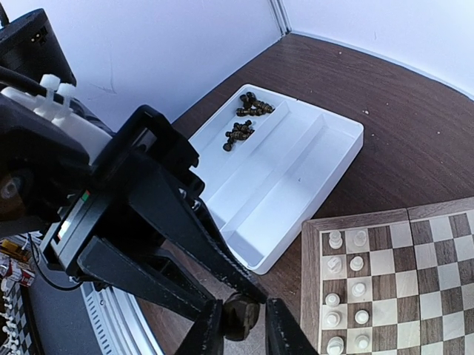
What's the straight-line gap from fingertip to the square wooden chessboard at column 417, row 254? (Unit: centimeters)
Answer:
26.1
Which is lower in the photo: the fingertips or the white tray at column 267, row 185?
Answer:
the fingertips
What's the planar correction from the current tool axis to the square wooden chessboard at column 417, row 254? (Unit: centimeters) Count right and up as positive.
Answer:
21.0, -9.7
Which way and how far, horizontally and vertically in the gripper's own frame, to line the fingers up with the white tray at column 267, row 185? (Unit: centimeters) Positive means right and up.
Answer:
3.9, -8.2
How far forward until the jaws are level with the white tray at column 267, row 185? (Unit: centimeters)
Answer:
28.7
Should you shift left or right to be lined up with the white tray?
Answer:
right
